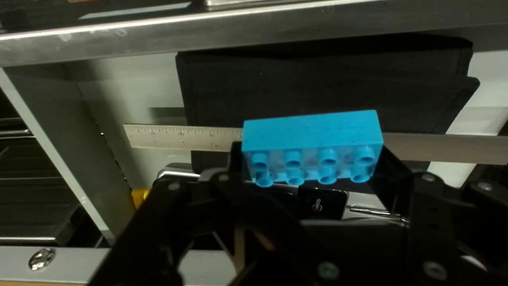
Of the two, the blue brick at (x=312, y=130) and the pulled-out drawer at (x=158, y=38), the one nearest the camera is the blue brick.
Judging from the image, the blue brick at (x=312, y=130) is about 6.6 cm long.
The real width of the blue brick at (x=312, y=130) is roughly 3.5 cm.
